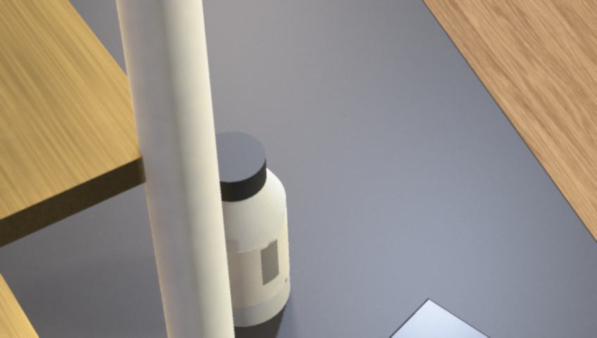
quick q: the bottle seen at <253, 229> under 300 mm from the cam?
no
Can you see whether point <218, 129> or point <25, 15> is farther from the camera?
The more distant is point <218, 129>.
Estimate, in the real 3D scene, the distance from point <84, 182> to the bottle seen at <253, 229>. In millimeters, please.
About 308 mm apart.
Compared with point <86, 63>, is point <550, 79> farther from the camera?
yes
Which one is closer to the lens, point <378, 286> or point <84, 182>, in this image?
Point <84, 182> is the nearer one.
